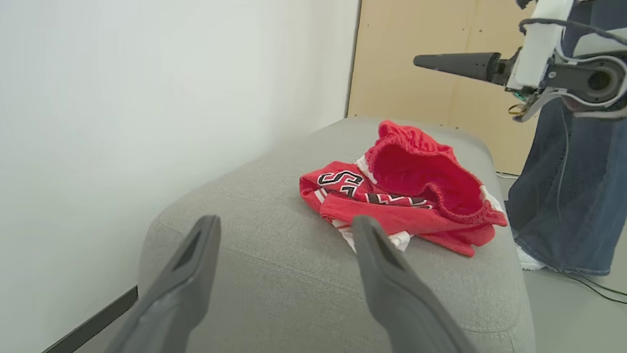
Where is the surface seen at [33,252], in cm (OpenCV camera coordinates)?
(-47.2, 12.9, 52.3)

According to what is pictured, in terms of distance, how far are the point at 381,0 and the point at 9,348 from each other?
1913 millimetres

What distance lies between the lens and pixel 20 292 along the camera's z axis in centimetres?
51.3

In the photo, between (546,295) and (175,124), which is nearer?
(175,124)

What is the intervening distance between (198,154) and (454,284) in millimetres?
692

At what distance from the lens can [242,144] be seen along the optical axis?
41.95 inches

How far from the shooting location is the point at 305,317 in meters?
0.397

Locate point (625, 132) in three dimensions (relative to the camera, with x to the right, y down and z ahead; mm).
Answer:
(737, -105, 803)

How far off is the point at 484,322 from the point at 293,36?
3.653 feet

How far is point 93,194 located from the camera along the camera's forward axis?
0.608 metres

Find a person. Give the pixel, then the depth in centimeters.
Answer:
(567, 201), 92.2 centimeters

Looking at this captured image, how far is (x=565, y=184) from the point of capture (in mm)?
929

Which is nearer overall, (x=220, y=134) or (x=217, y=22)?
(x=217, y=22)

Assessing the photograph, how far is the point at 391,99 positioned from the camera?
1.847 metres

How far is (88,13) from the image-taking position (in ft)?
1.706

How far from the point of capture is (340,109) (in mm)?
1963

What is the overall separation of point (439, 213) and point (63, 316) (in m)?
0.694

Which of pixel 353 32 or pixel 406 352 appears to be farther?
pixel 353 32
